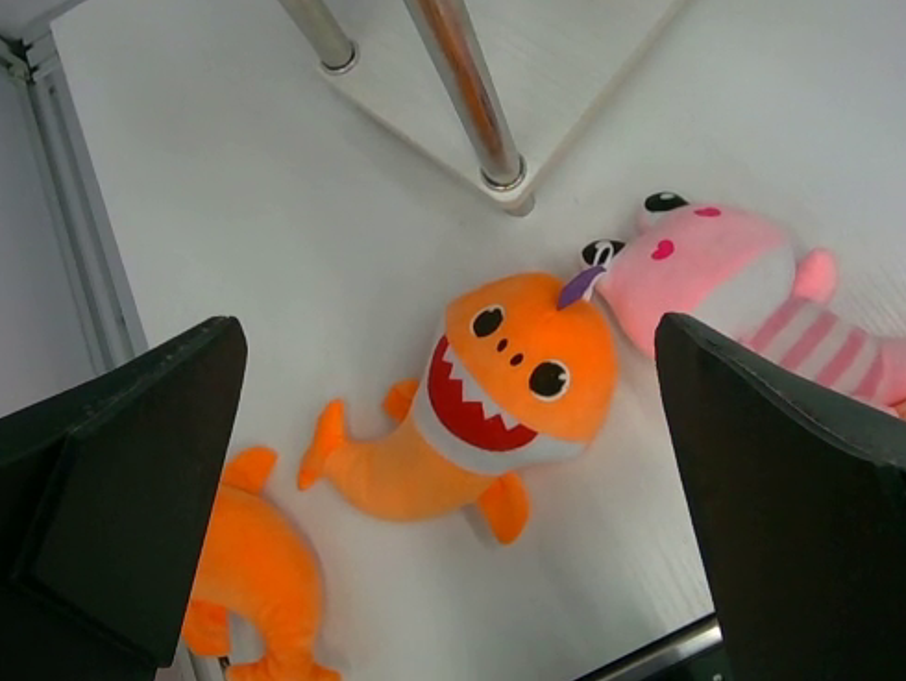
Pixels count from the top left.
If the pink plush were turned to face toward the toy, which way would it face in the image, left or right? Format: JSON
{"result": "left"}

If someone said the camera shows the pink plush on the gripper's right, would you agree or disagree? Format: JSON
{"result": "agree"}

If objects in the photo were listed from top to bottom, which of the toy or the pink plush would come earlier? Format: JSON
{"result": "the pink plush"}

